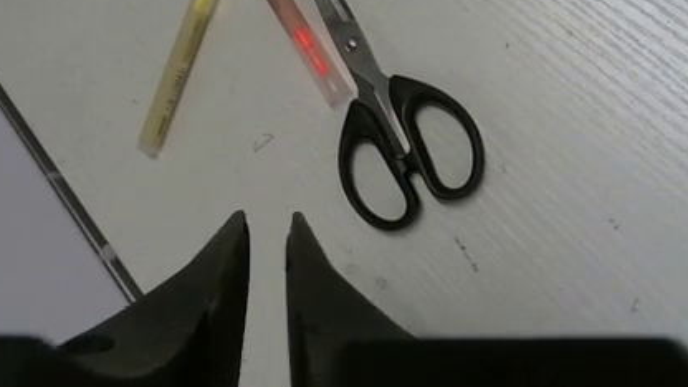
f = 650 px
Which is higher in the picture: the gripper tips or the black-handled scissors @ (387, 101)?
the black-handled scissors @ (387, 101)
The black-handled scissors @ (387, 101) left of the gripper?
no
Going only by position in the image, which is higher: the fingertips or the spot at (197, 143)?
the spot at (197, 143)
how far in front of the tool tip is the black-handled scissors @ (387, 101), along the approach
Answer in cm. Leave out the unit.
11.9
